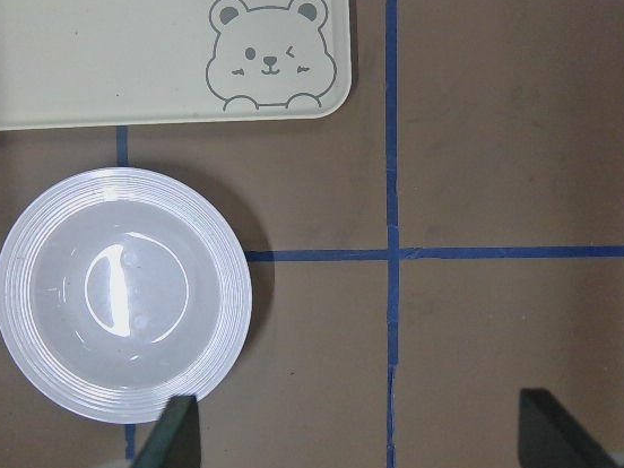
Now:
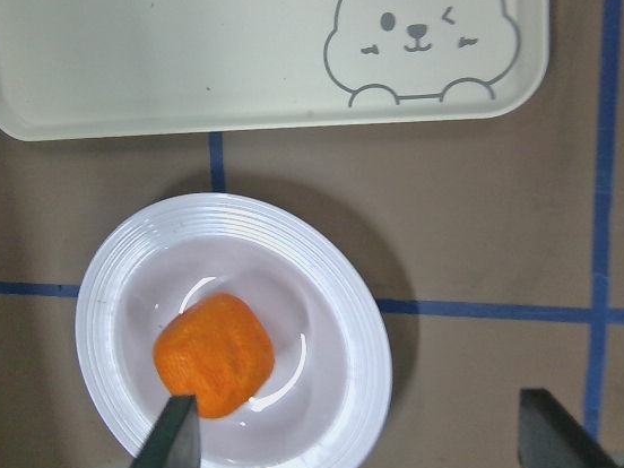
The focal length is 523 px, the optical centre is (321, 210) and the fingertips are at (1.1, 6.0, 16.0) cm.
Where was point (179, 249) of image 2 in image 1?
[89, 213]
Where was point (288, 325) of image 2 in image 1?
[175, 274]
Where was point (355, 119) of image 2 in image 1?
[228, 117]
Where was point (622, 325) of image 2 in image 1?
[408, 259]
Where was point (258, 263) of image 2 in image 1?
[152, 224]
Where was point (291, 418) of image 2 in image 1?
[176, 347]
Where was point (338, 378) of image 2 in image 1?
[213, 309]
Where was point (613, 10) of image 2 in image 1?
[392, 53]
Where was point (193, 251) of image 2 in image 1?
[101, 215]
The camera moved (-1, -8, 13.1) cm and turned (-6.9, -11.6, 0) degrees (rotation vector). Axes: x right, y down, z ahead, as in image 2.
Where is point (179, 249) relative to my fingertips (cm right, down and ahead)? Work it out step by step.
Match in image 1: (89, 213)
Lens distortion: small
With the camera's turn undone = (89, 213) rotated by (6.9, 11.6, 0) degrees = (206, 151)
Shift in y = 151 - 249 = -98 px
Pixels from centre = 151 - 210 = -59 px
Depth = (focal length * move down - pixels from centre * move ahead) / shift = (523 * (-8) - (-59) * 13.1) / (-98) = (-4184 - (-772.9)) / (-98) = -3411.1 / (-98) = 34.8 cm
Right of the camera = (x - centre x) * depth / focal length = (179 - 321) * 34.8 / 523 = -9.4 cm
Down from the camera = (y - centre y) * depth / focal length = (249 - 210) * 34.8 / 523 = 2.6 cm
Offset = (right, down, depth) - fingertips = (-9.4, 2.6, 34.8) - (1.1, 6.0, 16.0) = (-10.5, -3.4, 18.8) cm
Between the fingers? no
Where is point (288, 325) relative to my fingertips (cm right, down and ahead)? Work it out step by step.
Match in image 1: (175, 274)
Lens distortion: small
With the camera's turn undone = (175, 274) rotated by (6.9, 11.6, 0) degrees = (285, 209)
Shift in y = 209 - 325 = -116 px
Pixels from centre = 209 - 210 = -1 px
Depth = (focal length * move down - pixels from centre * move ahead) / shift = (523 * (-8) - (-1) * 13.1) / (-116) = (-4184 - (-13.1)) / (-116) = -4170.9 / (-116) = 36.0 cm
Right of the camera = (x - centre x) * depth / focal length = (288 - 321) * 36.0 / 523 = -2.3 cm
Down from the camera = (y - centre y) * depth / focal length = (325 - 210) * 36.0 / 523 = 7.9 cm
Offset = (right, down, depth) - fingertips = (-2.3, 7.9, 36.0) - (1.1, 6.0, 16.0) = (-3.4, 1.9, 20.0) cm
Between the fingers? no
